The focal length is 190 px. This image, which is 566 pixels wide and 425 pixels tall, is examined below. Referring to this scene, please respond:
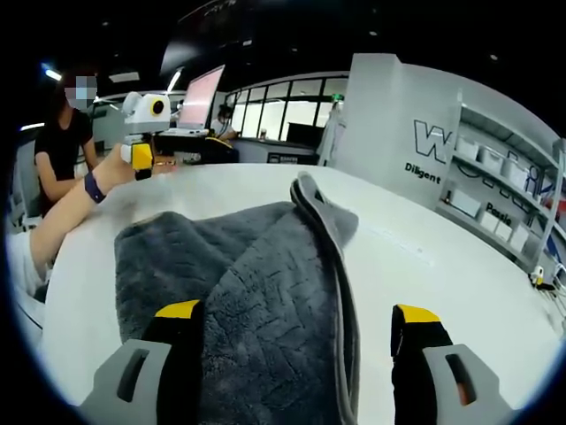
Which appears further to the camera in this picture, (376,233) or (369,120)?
(369,120)

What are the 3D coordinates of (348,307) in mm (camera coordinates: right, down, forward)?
(44, 67, 132)

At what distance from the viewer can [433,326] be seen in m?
0.07

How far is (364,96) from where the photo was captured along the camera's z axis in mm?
2087

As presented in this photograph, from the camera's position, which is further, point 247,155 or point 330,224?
point 247,155

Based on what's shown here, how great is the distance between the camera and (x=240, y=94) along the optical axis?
5.09m

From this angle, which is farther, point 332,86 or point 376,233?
point 332,86

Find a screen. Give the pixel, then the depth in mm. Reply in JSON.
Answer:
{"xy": [202, 97], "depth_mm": 507}

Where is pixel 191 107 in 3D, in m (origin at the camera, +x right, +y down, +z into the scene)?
(-0.404, -0.455, 0.562)

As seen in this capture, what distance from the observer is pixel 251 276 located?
0.14 m

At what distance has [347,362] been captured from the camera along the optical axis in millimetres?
98

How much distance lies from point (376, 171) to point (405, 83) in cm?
142.7

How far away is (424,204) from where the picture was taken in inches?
78.64

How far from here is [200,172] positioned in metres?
0.53

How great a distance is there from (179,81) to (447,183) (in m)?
6.57

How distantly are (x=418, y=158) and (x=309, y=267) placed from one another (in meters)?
2.56

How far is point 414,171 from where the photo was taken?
2029mm

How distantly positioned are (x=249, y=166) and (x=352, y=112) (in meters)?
2.31
